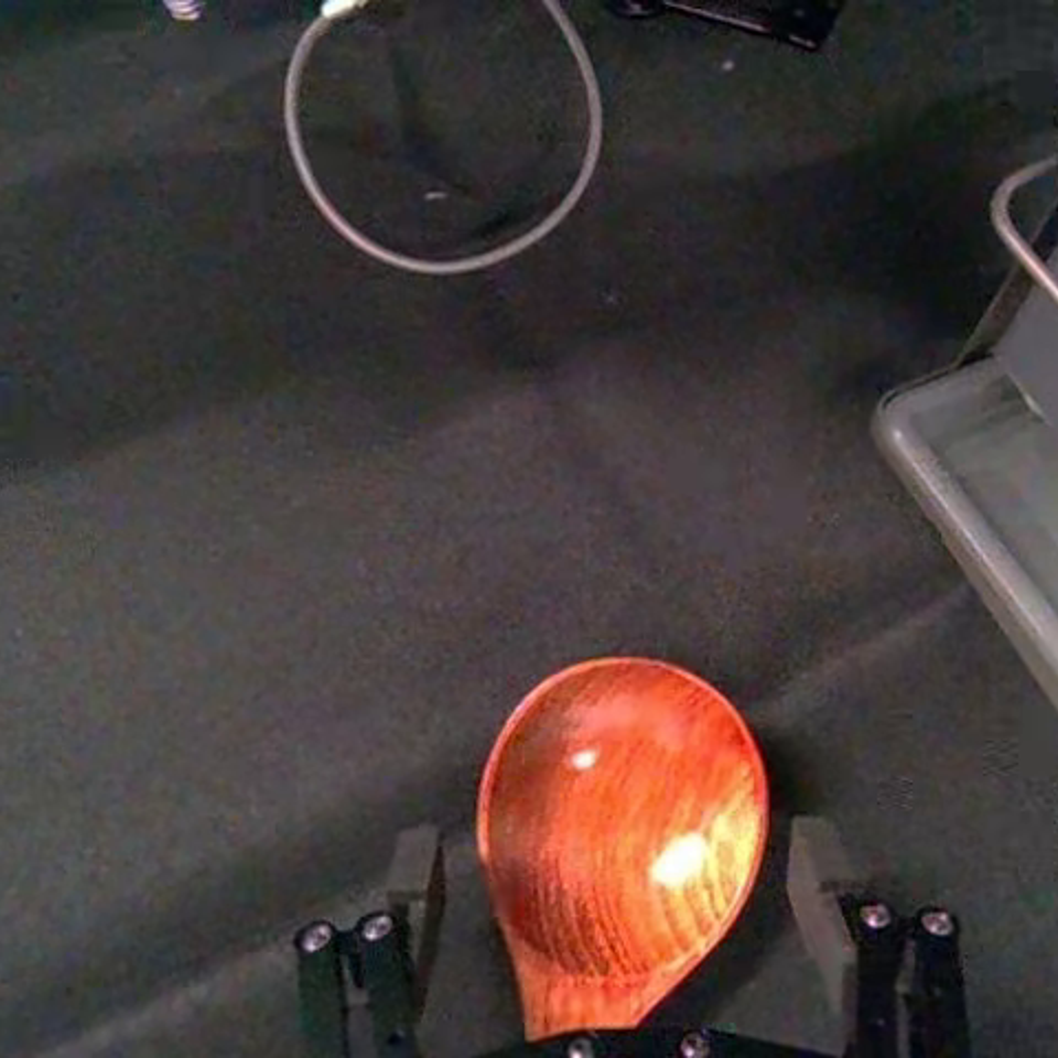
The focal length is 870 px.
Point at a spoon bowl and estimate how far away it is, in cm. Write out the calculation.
Pixel: (627, 816)
Edge pixels: (582, 661), (668, 992)
Size in pixels = √((668 − 582)² + (992 − 661)²) = 342 px
Real size ≈ 6.9 cm
Distance = focal length × real size ÷ size in pixels = 870 × 6.9 ÷ 342 = 17.6 cm
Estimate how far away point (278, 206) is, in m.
0.298
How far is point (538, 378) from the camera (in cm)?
26.2
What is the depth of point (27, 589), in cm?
23.8
